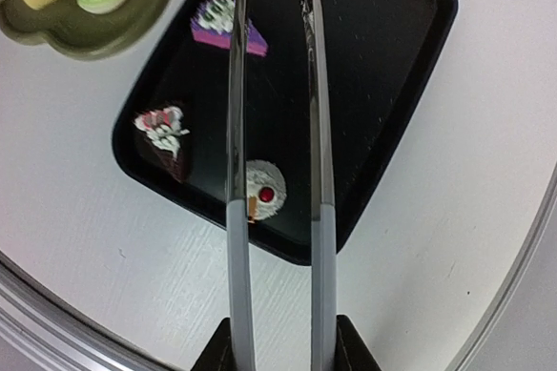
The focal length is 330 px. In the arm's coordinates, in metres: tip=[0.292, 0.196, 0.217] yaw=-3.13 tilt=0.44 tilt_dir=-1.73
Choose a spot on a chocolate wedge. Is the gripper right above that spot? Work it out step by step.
Chocolate wedge: pixel (164, 133)
Where the gripper would land: (266, 215)
Offset right in the image ~ -0.086 m
Offset up in the image ~ 0.077 m
Image right, in the arm's axes = (cos(yaw), sin(yaw)) = (cos(-3.13), sin(-3.13)) = (-1.000, -0.012)
Image up, in the arm's axes = (-sin(yaw), cos(yaw)) = (0.012, -1.000)
Move = offset right * image right + offset up * image up = -0.086 * (-1.000, -0.012) + 0.077 * (0.012, -1.000) = (0.087, -0.076) m
Target = tip + move = (0.292, 0.196) + (0.087, -0.076) = (0.379, 0.120) m
Length of the move = sqrt(0.087**2 + (-0.076)**2) = 0.116 m
Lined up (within 0.02 m)? 0.116 >= 0.02, so no
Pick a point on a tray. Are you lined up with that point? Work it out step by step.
Tray: pixel (389, 50)
Where the gripper would land: (266, 215)
Offset right in the image ~ 0.127 m
Offset up in the image ~ 0.164 m
Image right, in the arm's axes = (cos(yaw), sin(yaw)) = (cos(-3.13), sin(-3.13)) = (-1.000, -0.012)
Image up, in the arm's axes = (-sin(yaw), cos(yaw)) = (0.012, -1.000)
Move = offset right * image right + offset up * image up = 0.127 * (-1.000, -0.012) + 0.164 * (0.012, -1.000) = (-0.125, -0.166) m
Target = tip + move = (0.292, 0.196) + (-0.125, -0.166) = (0.167, 0.030) m
Length of the move = sqrt((-0.125)**2 + (-0.166)**2) = 0.208 m
Lined up (within 0.02 m)? 0.208 >= 0.02, so no
